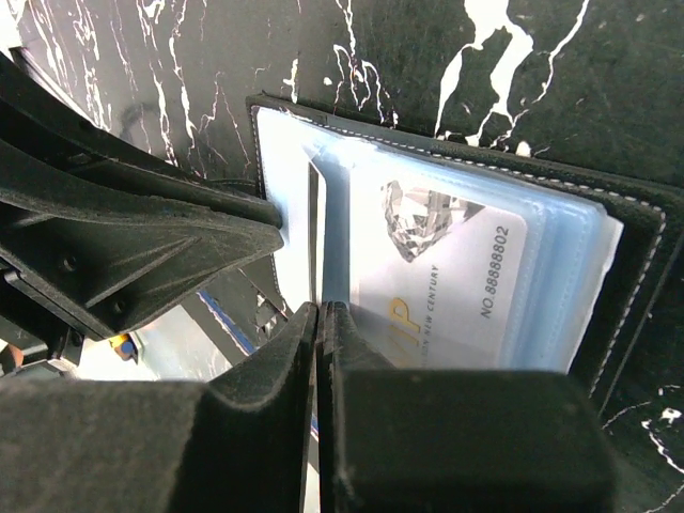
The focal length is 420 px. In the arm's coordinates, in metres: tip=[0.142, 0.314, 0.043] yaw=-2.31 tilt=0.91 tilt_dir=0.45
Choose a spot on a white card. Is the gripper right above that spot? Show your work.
White card: pixel (435, 255)
Spot straight below the gripper: (341, 296)
Error right in the picture ≈ 0.036 m
Error up in the picture ≈ 0.034 m
Picture right, in the arm's axes = (cos(yaw), sin(yaw)) = (cos(-2.31), sin(-2.31)) = (-0.674, -0.739)
Picture up, in the arm's axes = (-sin(yaw), cos(yaw)) = (0.739, -0.674)
Move = error right × picture right + error up × picture up = 0.036 × (-0.674, -0.739) + 0.034 × (0.739, -0.674) = (0.001, -0.050) m
New position = tip + move = (0.142, 0.314) + (0.001, -0.050) = (0.143, 0.264) m
Distance to move = √(0.001² + (-0.050)²) = 0.050 m
Lined up (within 0.02 m)? 0.050 ≥ 0.02, so no
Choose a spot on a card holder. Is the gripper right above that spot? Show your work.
Card holder: pixel (649, 208)
Spot straight below the gripper: (341, 296)
Error right in the picture ≈ 0.075 m
Error up in the picture ≈ 0.059 m
Picture right, in the arm's axes = (cos(yaw), sin(yaw)) = (cos(-2.31), sin(-2.31)) = (-0.674, -0.739)
Picture up, in the arm's axes = (-sin(yaw), cos(yaw)) = (0.739, -0.674)
Move = error right × picture right + error up × picture up = 0.075 × (-0.674, -0.739) + 0.059 × (0.739, -0.674) = (-0.007, -0.095) m
New position = tip + move = (0.142, 0.314) + (-0.007, -0.095) = (0.135, 0.219) m
Distance to move = √((-0.007)² + (-0.095)²) = 0.095 m
Lined up (within 0.02 m)? 0.095 ≥ 0.02, so no
